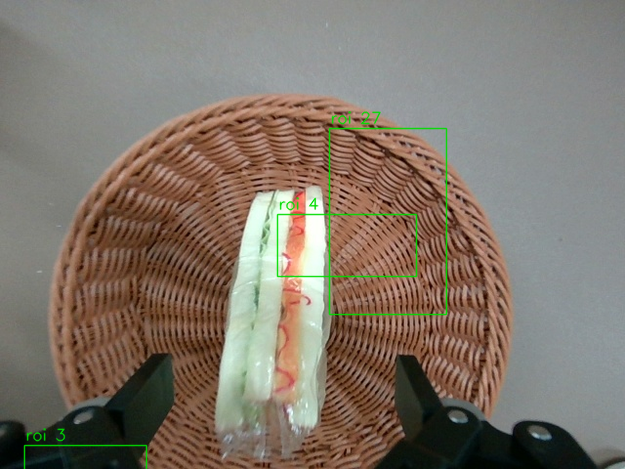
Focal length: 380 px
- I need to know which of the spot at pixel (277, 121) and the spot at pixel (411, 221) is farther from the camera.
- the spot at pixel (411, 221)
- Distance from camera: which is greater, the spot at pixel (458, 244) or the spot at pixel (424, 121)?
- the spot at pixel (424, 121)
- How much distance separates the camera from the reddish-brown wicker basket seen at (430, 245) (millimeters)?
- approx. 272 mm
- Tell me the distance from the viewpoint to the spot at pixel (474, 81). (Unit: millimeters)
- approx. 288 mm
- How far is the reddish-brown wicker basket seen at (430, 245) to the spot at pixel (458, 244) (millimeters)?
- approx. 27 mm
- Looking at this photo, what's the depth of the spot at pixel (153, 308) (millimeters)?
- approx. 280 mm
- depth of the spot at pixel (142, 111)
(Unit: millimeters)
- approx. 283 mm
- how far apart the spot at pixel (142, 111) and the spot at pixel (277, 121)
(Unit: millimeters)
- approx. 118 mm
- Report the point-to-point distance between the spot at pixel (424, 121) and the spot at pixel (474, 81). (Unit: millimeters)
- approx. 49 mm
